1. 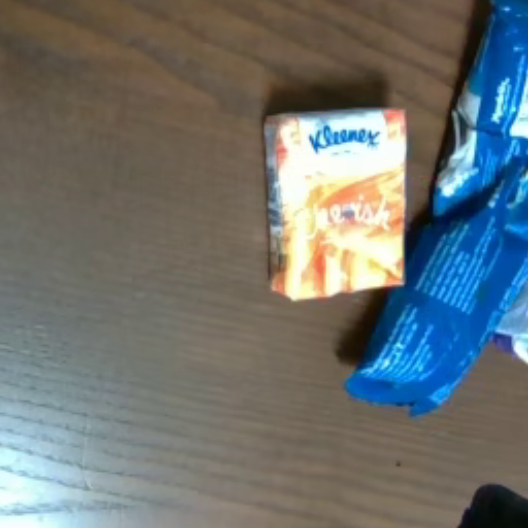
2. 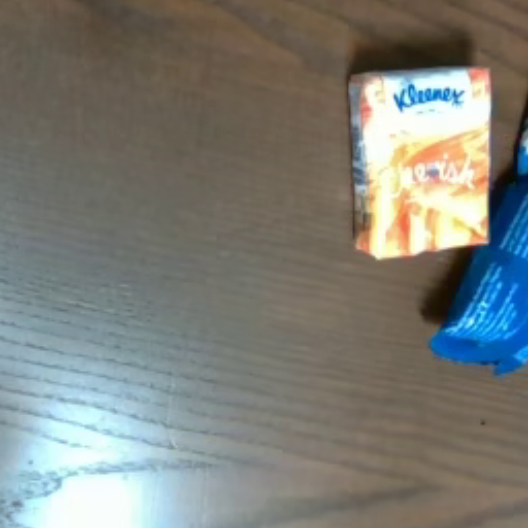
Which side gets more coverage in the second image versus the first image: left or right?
left

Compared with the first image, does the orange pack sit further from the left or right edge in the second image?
left

